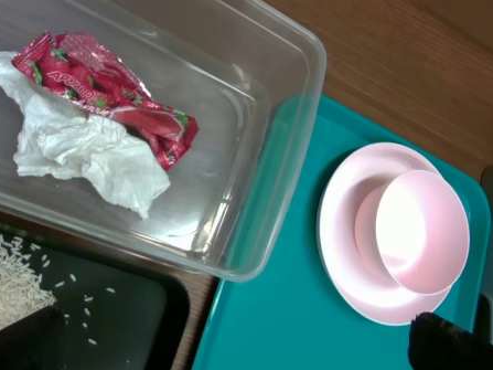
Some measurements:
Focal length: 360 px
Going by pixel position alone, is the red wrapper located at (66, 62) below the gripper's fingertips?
No
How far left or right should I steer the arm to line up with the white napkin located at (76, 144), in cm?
Left 11.7 centimeters
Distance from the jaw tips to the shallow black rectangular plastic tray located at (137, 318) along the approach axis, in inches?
5.8 inches
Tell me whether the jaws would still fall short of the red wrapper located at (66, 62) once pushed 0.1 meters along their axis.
Yes
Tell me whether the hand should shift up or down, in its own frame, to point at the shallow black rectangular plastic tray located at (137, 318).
Down
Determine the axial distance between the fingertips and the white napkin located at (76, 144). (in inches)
6.9 inches
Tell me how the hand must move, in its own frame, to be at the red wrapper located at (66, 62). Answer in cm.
Left 12.2 centimeters, up 4.9 centimeters, forward 19.8 centimeters
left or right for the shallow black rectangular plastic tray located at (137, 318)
Left
